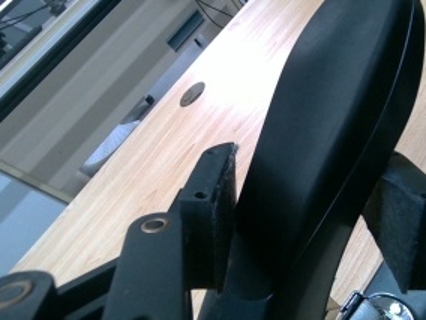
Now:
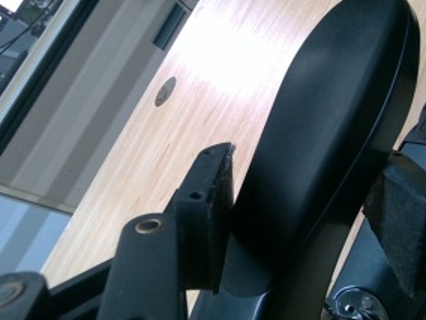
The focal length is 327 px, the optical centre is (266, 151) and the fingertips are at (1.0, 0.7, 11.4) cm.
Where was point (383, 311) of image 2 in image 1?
[410, 318]
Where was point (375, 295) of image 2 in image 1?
[404, 303]
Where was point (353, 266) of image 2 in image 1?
[383, 277]
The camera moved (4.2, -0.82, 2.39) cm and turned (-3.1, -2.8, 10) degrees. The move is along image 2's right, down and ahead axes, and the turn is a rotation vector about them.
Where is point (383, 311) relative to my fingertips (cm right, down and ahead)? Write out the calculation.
Match in image 1: (410, 318)
Lens distortion: small
Corrected for the turn = (410, 318) rotated by (3.1, 2.8, -10) degrees = (451, 272)
Shift in x = 451 − 383 = 68 px
Pixels from centre = 451 − 266 = 185 px
Depth = (focal length × move right − pixels from centre × move ahead) ÷ shift = (327 × 4.2 − 185 × 2.39) ÷ 68 = (1373.4 − 442.15) ÷ 68 = 931.25 ÷ 68 = 13.7 cm
Right of the camera = (x − centre x) × depth ÷ focal length = (383 − 266) × 13.7 ÷ 327 = 4.9 cm
Down from the camera = (y − centre y) × depth ÷ focal length = (311 − 151) × 13.7 ÷ 327 = 6.7 cm
From the fingertips = (right, down, depth) − fingertips = (4.9, 6.7, 13.7) − (1.0, 0.7, 11.4) = (3.9, 6.0, 2.3) cm
Would closing now pinch that exact spot? no
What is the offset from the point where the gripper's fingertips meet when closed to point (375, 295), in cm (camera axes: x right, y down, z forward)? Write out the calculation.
Match in image 1: (404, 303)
Lens distortion: small
Corrected for the turn = (404, 303) rotated by (3.1, 2.8, -10) degrees = (443, 258)
Shift in x = 443 − 375 = 68 px
Pixels from centre = 443 − 266 = 177 px
Depth = (focal length × move right − pixels from centre × move ahead) ÷ shift = (327 × 4.2 − 177 × 2.39) ÷ 68 = (1373.4 − 423.03) ÷ 68 = 950.37 ÷ 68 = 14.0 cm
Right of the camera = (x − centre x) × depth ÷ focal length = (375 − 266) × 14.0 ÷ 327 = 4.7 cm
Down from the camera = (y − centre y) × depth ÷ focal length = (295 − 151) × 14.0 ÷ 327 = 6.2 cm
From the fingertips = (right, down, depth) − fingertips = (4.7, 6.2, 14.0) − (1.0, 0.7, 11.4) = (3.7, 5.5, 2.6) cm
Would closing now pinch that exact spot? no
